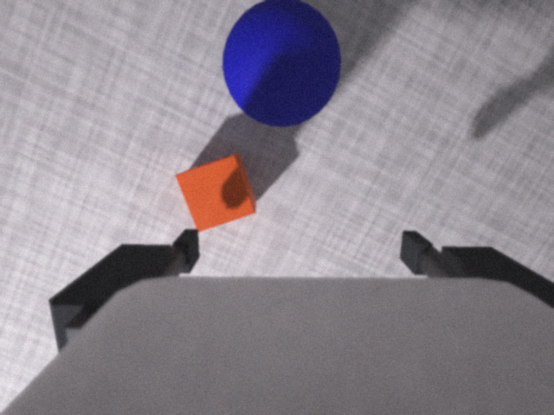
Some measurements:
**Question:** How far is it from the cube at <217, 192> over to the spot at <110, 12> in mm?
**Answer:** 114

**Question:** Between the ball at <281, 62> and the cube at <217, 192>, what's closest to the camera?
**Answer:** ball

**Question:** Could you check which is nearer to the camera, the spot at <519, 169> or the spot at <110, 12>?
**Answer:** spot at <110, 12>

**Question:** Can you measure the spot at <239, 121> to the ball at <281, 62> in mm?
**Answer:** 63

**Question:** What distance separates the spot at <239, 121> from the camera in mm?
**Answer:** 190

**Question:** please estimate depth for the spot at <188, 213>
[mm]
**Answer:** 199

**Question:** Camera distance of the spot at <538, 105> in mm?
**Answer:** 197

